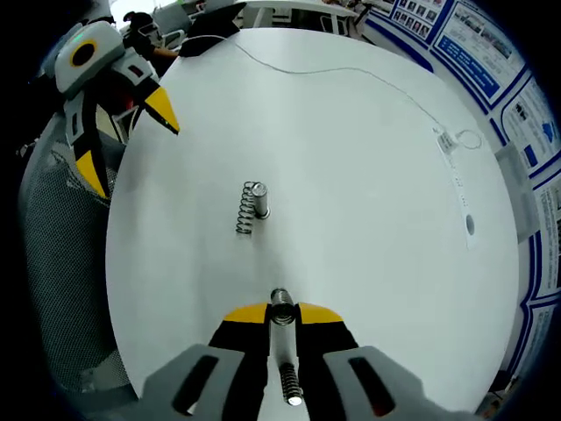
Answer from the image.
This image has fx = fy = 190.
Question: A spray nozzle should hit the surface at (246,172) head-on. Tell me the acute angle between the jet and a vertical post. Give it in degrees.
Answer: 0

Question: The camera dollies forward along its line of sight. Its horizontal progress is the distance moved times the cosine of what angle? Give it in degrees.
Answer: 72

